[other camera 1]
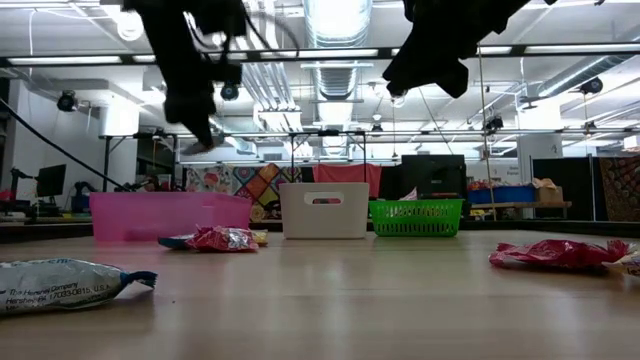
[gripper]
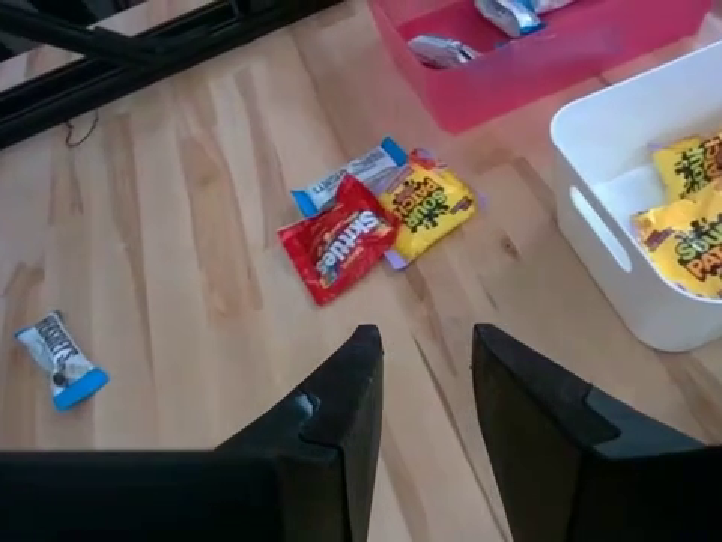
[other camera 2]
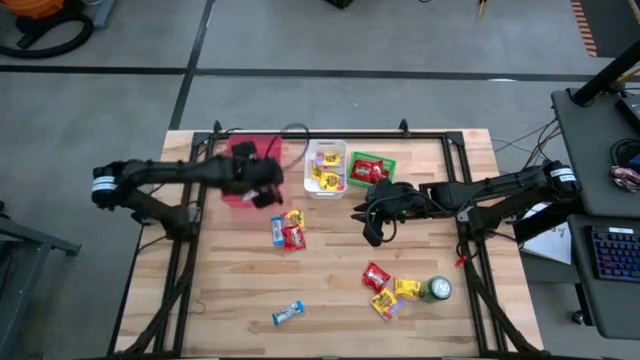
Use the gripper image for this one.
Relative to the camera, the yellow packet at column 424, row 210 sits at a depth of 33.9 centimetres.
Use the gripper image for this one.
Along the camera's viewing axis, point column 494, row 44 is 42.8 centimetres out.
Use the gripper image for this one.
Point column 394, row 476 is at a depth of 27.1 centimetres.
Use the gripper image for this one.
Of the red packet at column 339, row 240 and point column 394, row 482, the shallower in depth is point column 394, row 482.
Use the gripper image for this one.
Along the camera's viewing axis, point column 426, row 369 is 29.7 centimetres out.
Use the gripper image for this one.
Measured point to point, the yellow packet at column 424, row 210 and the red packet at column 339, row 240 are 6.3 centimetres apart.
